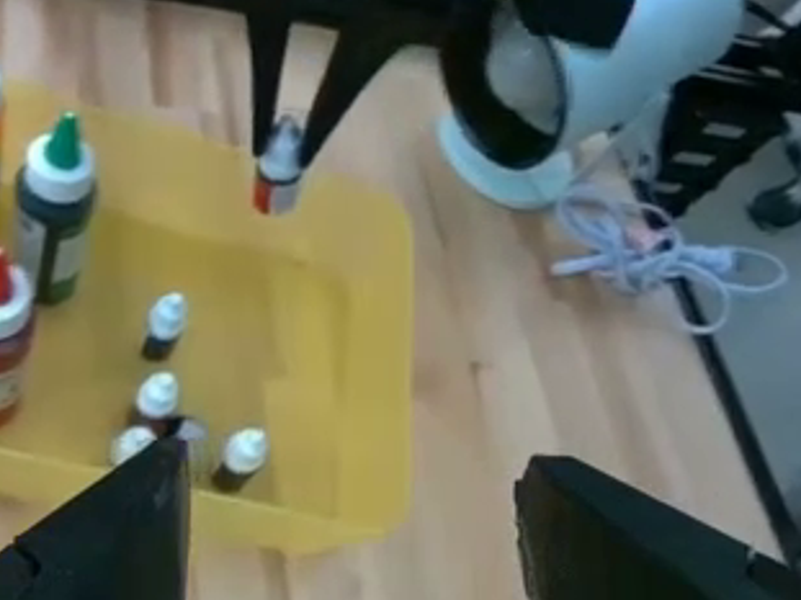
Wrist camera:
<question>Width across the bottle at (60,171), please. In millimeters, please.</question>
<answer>30 millimeters</answer>
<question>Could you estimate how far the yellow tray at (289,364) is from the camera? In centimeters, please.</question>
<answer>45.0 centimeters</answer>
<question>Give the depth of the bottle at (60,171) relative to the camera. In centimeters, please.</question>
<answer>34.3 centimeters</answer>
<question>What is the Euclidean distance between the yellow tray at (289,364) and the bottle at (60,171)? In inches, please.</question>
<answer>6.5 inches</answer>
